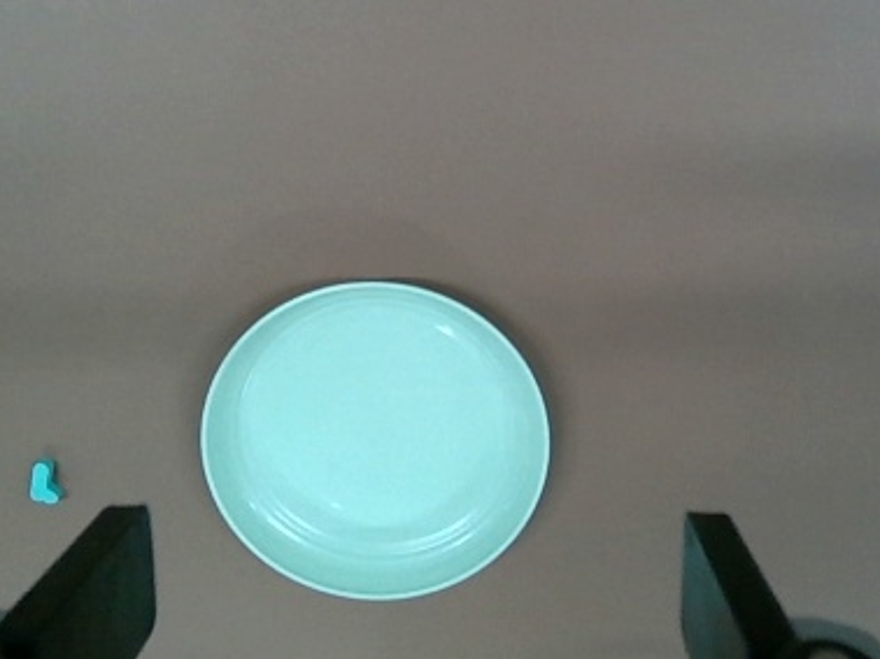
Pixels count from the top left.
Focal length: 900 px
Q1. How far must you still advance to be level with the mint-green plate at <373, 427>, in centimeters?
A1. roughly 36 centimeters

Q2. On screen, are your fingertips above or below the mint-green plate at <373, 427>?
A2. below

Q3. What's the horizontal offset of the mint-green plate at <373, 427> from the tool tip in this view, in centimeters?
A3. left: 5 centimeters

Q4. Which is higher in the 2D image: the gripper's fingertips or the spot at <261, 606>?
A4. the gripper's fingertips

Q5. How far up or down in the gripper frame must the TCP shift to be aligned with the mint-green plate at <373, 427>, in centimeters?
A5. down: 11 centimeters

